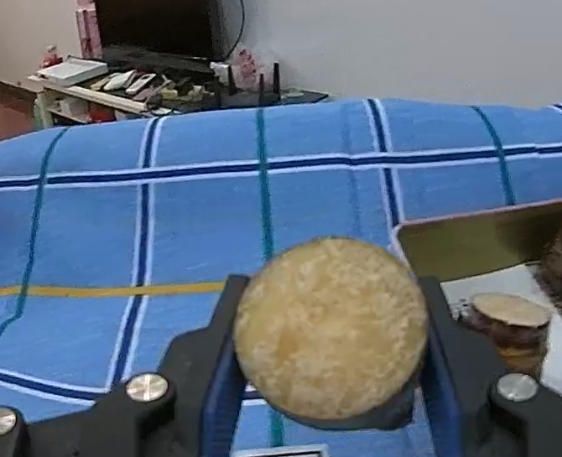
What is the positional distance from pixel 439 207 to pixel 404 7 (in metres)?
1.176

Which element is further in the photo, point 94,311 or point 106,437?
point 94,311

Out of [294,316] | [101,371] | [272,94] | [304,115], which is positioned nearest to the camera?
[294,316]

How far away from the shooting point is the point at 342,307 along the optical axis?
0.306 ft

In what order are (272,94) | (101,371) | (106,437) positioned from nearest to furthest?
1. (106,437)
2. (101,371)
3. (272,94)

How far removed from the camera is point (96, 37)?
2.195m

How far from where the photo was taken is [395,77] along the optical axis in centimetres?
141.9

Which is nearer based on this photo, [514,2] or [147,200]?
[147,200]

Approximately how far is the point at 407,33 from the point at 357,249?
1.385 m

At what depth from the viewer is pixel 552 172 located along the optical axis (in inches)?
11.98

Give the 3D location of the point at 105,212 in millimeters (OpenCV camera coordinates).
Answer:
(-115, -8, 321)

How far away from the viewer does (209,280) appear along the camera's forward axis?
0.295 metres

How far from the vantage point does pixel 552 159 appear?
30.6 cm

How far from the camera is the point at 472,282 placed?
27.1 centimetres

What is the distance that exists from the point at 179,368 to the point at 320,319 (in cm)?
2.8

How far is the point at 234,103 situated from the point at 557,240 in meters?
1.309

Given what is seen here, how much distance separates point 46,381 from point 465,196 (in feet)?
0.871

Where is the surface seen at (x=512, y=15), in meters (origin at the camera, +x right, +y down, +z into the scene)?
(0.576, -0.526, 1.110)

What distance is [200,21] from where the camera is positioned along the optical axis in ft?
5.405

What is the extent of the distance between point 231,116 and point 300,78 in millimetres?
1368

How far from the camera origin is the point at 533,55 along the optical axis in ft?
3.678

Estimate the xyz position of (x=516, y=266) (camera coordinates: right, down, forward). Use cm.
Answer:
(13.5, 2.5, 27.5)

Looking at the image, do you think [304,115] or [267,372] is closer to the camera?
[267,372]
